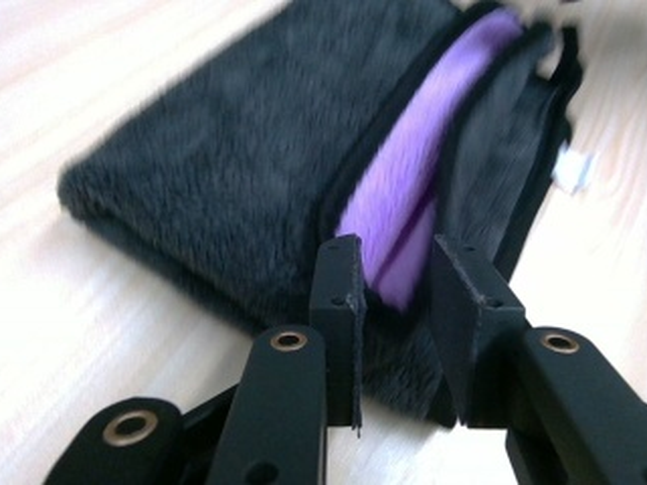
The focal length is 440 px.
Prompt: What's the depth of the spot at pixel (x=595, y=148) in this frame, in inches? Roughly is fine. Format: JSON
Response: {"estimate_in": 9}

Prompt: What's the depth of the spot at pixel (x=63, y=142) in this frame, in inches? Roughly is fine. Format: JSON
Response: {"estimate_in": 7}

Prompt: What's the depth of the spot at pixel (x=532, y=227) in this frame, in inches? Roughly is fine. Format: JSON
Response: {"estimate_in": 8}

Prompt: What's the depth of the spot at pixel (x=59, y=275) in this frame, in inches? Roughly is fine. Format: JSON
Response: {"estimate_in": 6}

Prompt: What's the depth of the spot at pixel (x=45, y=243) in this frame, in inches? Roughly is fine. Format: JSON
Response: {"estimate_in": 6}

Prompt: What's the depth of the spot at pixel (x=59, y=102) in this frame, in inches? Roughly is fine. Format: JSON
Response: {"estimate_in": 8}

